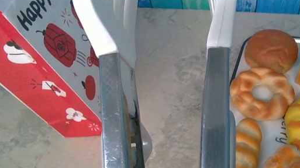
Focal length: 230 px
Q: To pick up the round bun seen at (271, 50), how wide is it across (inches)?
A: 3.6
